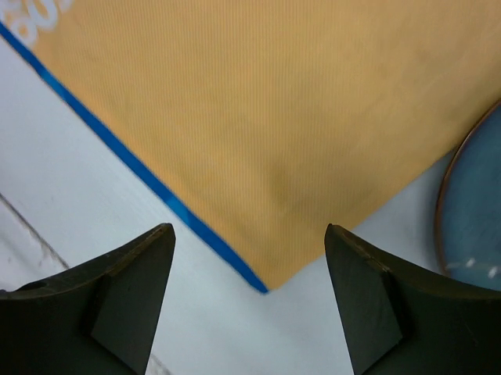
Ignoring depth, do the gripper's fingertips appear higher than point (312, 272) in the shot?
Yes

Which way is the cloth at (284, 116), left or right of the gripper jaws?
Right

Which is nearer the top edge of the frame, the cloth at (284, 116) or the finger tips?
The cloth at (284, 116)

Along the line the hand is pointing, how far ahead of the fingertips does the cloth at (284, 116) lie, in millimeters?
About 104 millimeters

